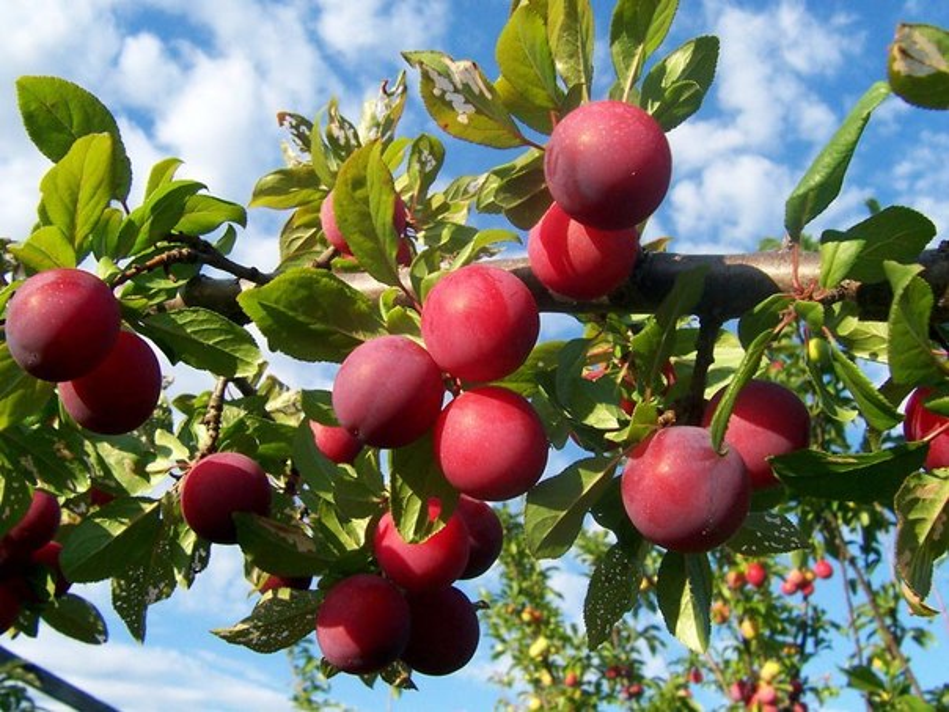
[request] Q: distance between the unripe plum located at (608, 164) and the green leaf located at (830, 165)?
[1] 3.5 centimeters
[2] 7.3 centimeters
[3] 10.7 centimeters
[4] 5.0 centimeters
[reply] 2
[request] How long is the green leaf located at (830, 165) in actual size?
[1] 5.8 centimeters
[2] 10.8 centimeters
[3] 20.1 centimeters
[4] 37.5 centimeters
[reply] 1
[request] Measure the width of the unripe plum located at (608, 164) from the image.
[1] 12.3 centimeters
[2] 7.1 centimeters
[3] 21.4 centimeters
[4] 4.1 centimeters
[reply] 4
